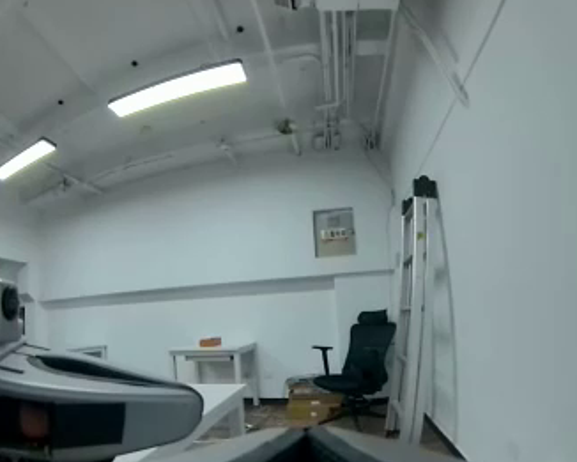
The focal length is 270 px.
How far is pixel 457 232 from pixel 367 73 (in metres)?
1.803

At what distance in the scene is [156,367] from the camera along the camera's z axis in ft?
9.835

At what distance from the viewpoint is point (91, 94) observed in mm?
2497

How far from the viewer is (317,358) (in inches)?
107.25

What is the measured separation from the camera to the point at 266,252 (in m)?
3.108

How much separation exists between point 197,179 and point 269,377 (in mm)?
2668

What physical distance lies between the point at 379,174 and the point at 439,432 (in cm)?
276.8

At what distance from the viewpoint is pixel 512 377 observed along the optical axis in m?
0.812

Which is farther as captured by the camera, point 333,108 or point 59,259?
point 59,259

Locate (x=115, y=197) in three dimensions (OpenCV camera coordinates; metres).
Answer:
(-2.547, -0.593, 3.736)

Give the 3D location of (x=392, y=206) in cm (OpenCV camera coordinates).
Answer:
(118.3, -31.7, 301.0)

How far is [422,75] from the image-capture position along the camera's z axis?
1758mm

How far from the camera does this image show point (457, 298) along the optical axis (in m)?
1.428

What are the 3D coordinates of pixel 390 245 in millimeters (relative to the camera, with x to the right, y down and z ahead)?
(1132, 130, 2880)

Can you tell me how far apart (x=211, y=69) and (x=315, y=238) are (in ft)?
6.332

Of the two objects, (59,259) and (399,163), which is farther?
(59,259)

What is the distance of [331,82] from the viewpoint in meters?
2.438

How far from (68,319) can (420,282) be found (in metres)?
4.819

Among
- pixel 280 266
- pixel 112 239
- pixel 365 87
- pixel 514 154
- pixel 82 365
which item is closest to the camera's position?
pixel 82 365

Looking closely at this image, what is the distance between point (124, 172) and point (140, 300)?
5.861 feet

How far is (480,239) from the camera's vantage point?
46.74 inches

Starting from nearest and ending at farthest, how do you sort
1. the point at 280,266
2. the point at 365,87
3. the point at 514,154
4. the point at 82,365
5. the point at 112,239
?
1. the point at 82,365
2. the point at 514,154
3. the point at 365,87
4. the point at 280,266
5. the point at 112,239

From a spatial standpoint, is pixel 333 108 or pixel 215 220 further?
pixel 215 220
